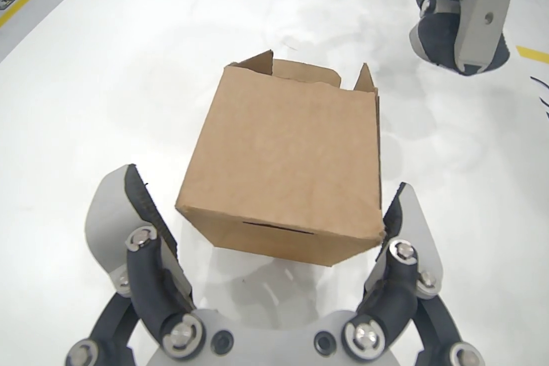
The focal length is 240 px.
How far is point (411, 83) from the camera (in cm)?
25.0
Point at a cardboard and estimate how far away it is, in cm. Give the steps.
Pixel: (282, 176)
Edge pixels: (197, 143), (379, 169)
Span in the image = √((379 − 197)² + (169 − 143)²) = 184 px
True span ≈ 7.6 cm
Distance = focal length × true span ÷ span in the image = 240 × 7.6 ÷ 184 = 9.9 cm
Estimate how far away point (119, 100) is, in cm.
21.1
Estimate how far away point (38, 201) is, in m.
0.165
